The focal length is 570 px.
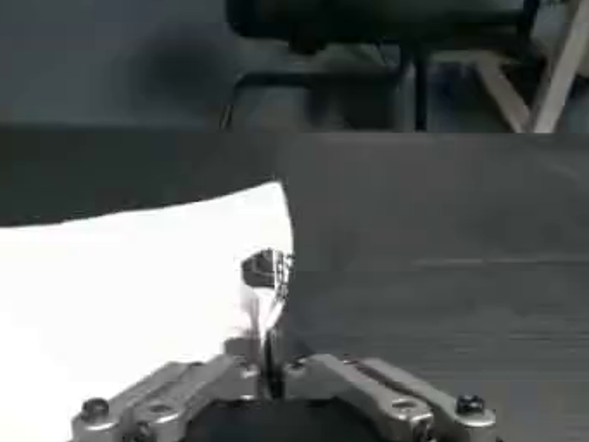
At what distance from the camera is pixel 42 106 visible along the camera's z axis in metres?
1.890

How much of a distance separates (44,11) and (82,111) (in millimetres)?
903

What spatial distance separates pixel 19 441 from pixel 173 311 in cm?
7.6

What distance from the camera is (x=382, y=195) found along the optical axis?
0.952 feet

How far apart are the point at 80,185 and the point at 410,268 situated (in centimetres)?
17.5

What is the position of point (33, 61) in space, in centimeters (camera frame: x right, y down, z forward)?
(-102.9, -62.8, 210.4)

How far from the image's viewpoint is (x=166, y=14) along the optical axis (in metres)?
2.397

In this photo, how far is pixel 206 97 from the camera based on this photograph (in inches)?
76.03

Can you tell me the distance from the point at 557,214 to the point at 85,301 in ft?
0.734

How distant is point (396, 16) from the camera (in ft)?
4.185

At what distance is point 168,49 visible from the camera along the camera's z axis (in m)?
2.177

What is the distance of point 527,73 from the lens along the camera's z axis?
1.921m

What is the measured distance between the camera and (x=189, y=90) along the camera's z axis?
1.959 meters

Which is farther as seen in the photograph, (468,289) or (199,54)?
(199,54)

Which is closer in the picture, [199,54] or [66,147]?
[66,147]

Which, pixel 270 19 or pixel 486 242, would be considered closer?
pixel 486 242

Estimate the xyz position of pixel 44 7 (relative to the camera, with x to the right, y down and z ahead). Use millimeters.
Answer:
(-1156, -982, 2459)
